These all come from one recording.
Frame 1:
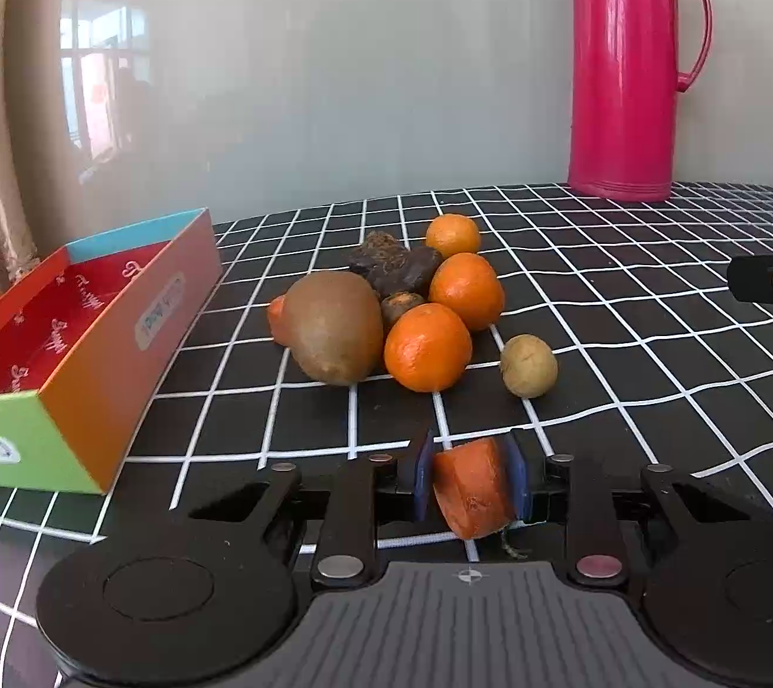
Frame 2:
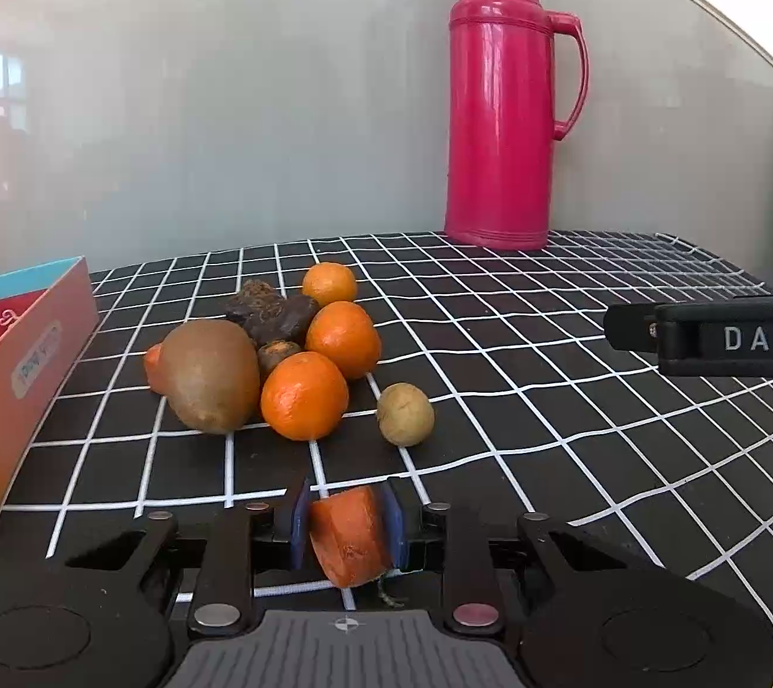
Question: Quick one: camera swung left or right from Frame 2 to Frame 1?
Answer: left

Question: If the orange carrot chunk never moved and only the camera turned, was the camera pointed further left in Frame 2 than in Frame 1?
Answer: no

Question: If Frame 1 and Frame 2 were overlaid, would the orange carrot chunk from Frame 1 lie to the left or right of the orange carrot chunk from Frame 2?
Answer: right

